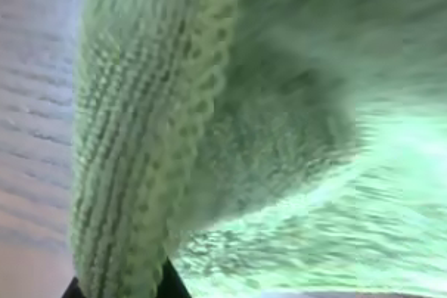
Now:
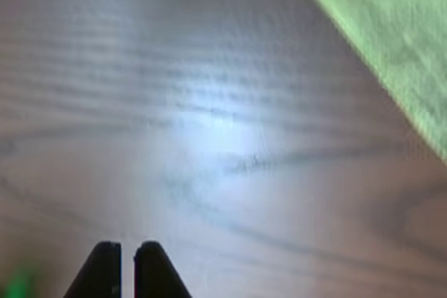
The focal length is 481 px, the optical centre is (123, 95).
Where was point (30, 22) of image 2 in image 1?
out of view
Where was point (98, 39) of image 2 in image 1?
[33, 122]
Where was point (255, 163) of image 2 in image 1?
out of view
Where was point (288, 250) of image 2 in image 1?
out of view
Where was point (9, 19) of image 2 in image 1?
out of view
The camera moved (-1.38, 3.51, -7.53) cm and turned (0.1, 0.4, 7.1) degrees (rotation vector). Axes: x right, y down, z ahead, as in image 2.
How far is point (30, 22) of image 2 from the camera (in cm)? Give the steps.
In image 1: out of view, so can't triangulate
Estimated depth ≈ 21.2 cm
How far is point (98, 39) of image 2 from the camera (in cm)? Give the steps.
In image 1: (33, 122)
Lens distortion: small
With the camera's turn undone = (33, 122) rotated by (-0.1, -0.4, -7.1) degrees = (34, 134)
Shift in y = 134 − 39 = 95 px
Pixels from centre = 134 − 95 = 39 px
Depth = (focal length × move down − pixels from centre × move ahead) ÷ shift = (481 × 3.51 − 39 × (-7.53)) ÷ 95 = (1688.31 − (-293.67)) ÷ 95 = 1981.98 ÷ 95 = 20.9 cm
